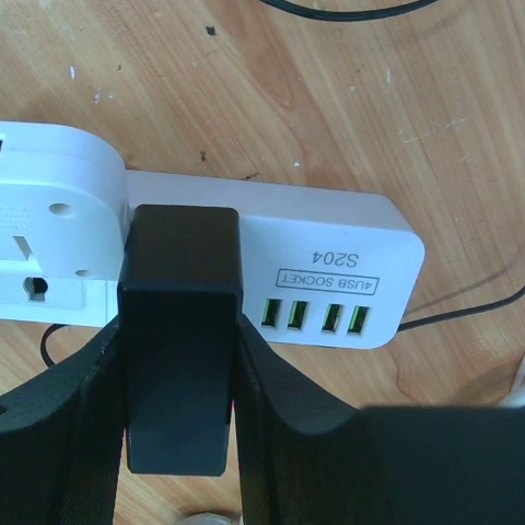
Q: I need the distance between the fingertips and the white plastic USB socket block seen at 3,216. Roughly is fine. Tell me briefly.
A: 6 cm in a straight line.
